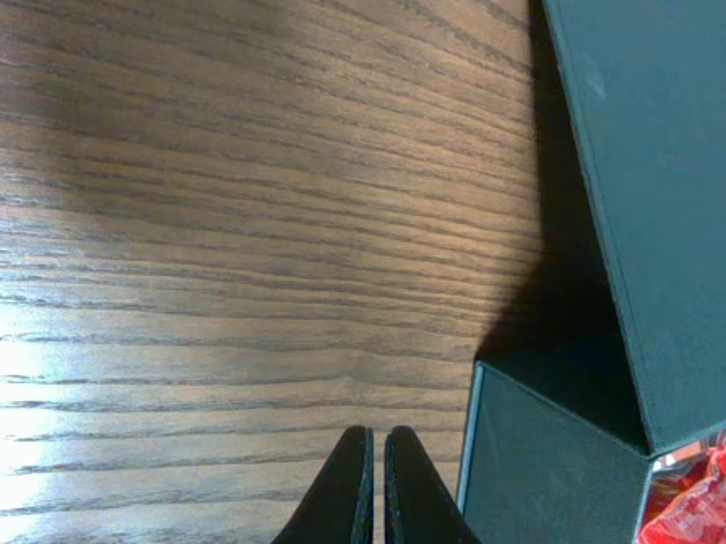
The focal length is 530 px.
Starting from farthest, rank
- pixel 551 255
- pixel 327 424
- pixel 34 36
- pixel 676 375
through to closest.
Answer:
pixel 551 255, pixel 327 424, pixel 676 375, pixel 34 36

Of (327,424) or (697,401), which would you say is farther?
(327,424)

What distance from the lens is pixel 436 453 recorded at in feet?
0.755

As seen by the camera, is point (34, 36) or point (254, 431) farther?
point (254, 431)

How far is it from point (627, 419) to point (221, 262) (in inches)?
5.73

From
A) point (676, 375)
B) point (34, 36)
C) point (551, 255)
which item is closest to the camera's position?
point (34, 36)

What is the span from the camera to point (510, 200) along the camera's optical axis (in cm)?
21.3

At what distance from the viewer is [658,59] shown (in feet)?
0.653

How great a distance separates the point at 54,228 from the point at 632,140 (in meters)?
0.184

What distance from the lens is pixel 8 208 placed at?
13.2 cm

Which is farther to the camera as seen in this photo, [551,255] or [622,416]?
[551,255]

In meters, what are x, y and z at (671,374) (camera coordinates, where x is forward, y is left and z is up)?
(0.167, -0.099, -0.033)

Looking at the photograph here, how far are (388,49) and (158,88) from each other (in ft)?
0.240

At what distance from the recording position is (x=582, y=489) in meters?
0.185

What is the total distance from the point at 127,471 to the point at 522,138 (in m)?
0.183

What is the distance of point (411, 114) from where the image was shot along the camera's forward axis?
18.0 cm

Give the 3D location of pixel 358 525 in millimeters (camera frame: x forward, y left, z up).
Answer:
(70, 1, -33)

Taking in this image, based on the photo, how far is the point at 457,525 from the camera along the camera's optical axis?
0.198 ft

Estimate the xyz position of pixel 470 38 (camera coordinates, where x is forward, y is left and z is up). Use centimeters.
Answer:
(18.4, -3.8, 8.3)

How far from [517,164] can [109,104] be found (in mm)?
147

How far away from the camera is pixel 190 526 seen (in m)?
0.180

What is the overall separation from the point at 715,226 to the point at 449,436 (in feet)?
0.445

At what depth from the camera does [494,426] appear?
0.223 meters
